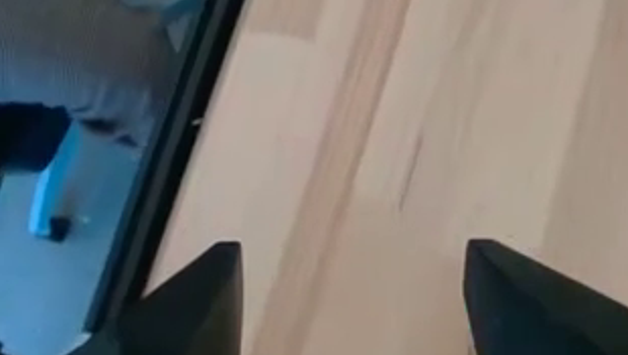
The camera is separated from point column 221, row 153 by 0.367 m.
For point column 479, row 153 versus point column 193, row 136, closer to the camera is point column 479, row 153.
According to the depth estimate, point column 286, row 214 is 0.348 m from the camera.
